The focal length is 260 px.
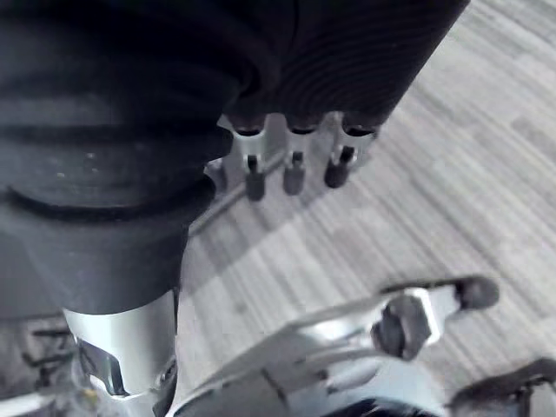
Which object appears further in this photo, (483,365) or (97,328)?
(483,365)

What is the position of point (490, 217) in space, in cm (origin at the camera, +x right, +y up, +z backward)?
(45.9, 0.5, -54.4)

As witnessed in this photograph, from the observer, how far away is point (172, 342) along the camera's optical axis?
0.095 meters

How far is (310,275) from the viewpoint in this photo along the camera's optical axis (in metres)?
0.676

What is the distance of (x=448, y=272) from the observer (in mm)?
550

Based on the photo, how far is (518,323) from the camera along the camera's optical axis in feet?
1.626

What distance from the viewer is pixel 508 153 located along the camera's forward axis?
0.556 m

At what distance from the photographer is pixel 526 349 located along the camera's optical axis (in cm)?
48.2

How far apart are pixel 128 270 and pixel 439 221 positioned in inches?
25.74

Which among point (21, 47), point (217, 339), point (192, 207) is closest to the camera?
point (21, 47)

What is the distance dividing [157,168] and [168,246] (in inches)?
0.95

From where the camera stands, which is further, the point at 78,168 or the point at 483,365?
the point at 483,365

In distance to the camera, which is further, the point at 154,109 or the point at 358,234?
the point at 358,234

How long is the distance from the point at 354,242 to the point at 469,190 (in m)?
0.269

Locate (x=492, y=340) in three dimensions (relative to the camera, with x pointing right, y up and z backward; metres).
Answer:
(0.432, -0.235, -0.505)

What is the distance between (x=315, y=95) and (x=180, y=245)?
6.2cm

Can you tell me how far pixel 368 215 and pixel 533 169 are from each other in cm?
33.9

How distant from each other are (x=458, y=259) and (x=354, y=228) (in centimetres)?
22.0

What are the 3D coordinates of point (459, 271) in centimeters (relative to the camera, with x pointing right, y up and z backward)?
(39.2, -10.7, -54.4)

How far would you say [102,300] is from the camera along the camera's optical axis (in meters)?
0.069

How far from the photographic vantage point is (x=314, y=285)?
26.30 inches

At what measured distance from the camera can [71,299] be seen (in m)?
0.069

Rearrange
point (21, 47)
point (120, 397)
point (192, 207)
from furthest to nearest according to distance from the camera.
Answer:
point (120, 397)
point (192, 207)
point (21, 47)
